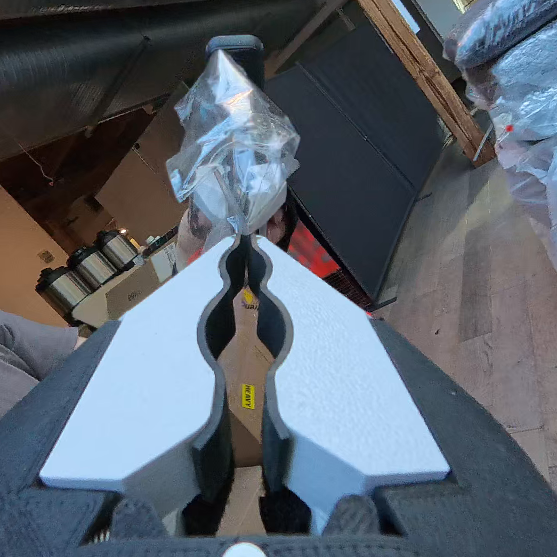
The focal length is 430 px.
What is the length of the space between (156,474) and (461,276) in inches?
111.75

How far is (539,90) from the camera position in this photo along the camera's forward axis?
1212 mm

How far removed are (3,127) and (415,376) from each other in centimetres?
328.7

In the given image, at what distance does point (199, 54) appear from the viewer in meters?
4.245

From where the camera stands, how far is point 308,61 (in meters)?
4.103

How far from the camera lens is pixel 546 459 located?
142.4cm

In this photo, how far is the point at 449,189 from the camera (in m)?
4.051

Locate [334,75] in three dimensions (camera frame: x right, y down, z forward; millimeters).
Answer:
(537, -2023, 4282)

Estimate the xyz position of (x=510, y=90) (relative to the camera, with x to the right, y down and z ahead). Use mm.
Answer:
(636, -521, 1226)

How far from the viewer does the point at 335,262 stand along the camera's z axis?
10.043 ft

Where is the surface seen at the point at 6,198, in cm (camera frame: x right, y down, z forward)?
(-292.7, -85.9, 439.9)

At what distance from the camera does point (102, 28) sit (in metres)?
2.921

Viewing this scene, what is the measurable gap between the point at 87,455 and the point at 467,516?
2.21 inches

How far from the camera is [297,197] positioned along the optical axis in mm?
2868

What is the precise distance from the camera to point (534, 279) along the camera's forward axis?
217.8 cm
